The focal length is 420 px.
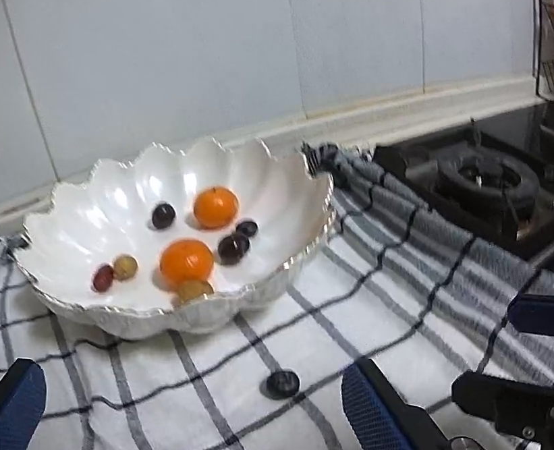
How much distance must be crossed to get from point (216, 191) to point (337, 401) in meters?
0.239

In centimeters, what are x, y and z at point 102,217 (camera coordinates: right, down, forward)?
(-18.3, -0.9, 41.1)

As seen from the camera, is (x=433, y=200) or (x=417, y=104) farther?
(x=417, y=104)

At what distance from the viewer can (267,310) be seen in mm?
330

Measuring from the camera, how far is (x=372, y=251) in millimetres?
371

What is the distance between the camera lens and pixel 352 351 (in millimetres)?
290

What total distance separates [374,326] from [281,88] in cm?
35.0

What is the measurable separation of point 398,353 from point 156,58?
39.3 centimetres

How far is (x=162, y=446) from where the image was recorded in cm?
22.6

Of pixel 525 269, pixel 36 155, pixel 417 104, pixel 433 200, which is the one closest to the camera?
pixel 525 269

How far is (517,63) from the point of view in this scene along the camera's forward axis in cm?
78.8

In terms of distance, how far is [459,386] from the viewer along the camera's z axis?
13.9cm

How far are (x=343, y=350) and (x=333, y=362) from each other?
0.55 inches

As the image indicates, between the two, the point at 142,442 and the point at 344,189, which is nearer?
the point at 142,442

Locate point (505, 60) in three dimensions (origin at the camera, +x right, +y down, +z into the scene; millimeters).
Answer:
(516, -356, 759)

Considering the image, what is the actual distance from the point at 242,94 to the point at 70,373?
15.19 inches

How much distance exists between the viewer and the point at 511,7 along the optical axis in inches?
27.79

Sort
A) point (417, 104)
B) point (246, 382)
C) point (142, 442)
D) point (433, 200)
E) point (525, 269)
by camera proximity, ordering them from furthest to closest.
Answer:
point (417, 104) > point (433, 200) > point (525, 269) > point (246, 382) > point (142, 442)

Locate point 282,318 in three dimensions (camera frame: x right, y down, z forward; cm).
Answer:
(0.5, 7.3, 32.2)

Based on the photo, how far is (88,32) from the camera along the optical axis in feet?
1.262

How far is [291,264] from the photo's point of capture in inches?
10.45

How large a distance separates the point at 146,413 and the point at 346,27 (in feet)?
1.764
